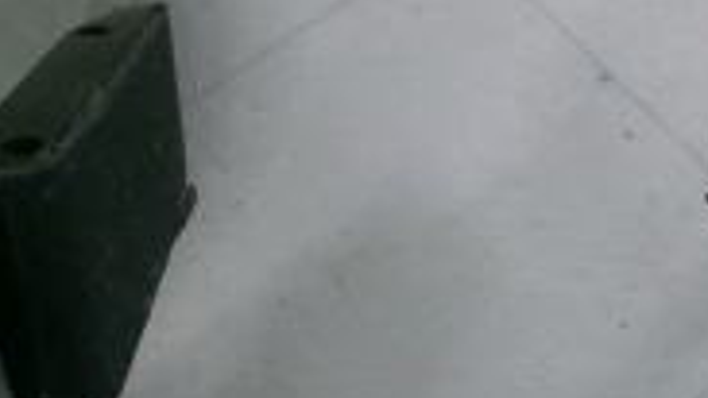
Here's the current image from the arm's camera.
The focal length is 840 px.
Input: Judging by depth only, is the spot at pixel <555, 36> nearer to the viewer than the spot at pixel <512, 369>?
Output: No
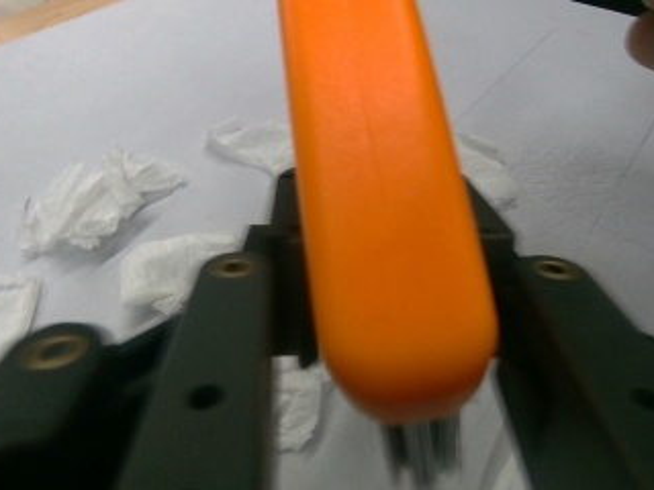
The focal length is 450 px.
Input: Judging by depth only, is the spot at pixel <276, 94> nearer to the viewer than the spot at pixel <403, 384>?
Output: No
